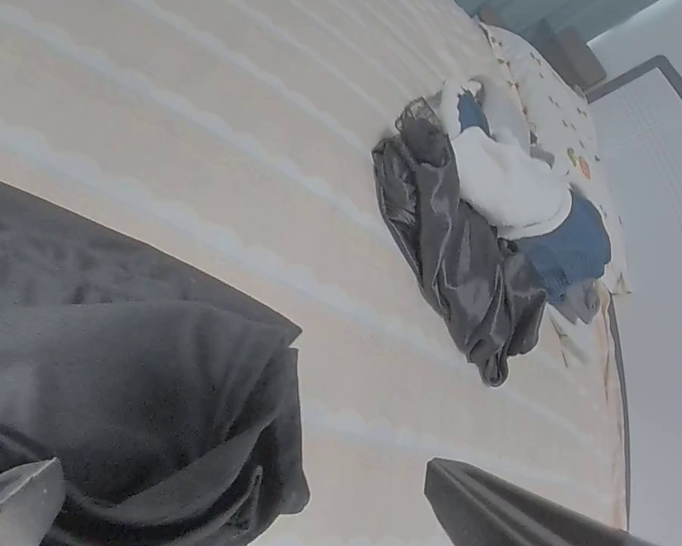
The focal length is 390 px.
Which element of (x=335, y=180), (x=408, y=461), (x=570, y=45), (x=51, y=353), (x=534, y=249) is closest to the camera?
(x=51, y=353)

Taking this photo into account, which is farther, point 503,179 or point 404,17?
point 404,17

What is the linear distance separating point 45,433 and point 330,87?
1.135 feet

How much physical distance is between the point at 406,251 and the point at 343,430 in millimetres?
160

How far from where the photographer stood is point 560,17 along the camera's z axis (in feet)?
4.357

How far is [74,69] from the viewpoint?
17.4 cm

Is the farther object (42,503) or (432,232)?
(432,232)

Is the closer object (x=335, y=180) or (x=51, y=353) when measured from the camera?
(x=51, y=353)

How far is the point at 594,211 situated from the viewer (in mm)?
473

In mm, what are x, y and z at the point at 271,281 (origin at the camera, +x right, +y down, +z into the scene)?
(-40, 5, 229)

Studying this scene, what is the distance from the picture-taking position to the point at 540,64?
99.7 cm

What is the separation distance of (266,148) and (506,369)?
296 millimetres

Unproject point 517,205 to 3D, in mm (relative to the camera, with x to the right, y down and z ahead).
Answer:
(170, -63, 375)

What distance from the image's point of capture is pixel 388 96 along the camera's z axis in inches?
16.86

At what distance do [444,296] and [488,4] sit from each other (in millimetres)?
1500

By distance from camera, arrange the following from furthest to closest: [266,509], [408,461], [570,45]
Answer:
[570,45], [408,461], [266,509]

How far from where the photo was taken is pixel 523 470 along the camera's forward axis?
0.399m

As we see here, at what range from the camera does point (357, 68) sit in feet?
1.316

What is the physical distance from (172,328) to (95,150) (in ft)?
0.345

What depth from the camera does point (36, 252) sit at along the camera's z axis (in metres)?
0.127

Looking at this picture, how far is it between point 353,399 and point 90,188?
0.196m

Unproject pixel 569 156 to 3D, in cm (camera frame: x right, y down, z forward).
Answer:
(46.0, -22.6, 74.5)

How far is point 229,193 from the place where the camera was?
227 millimetres
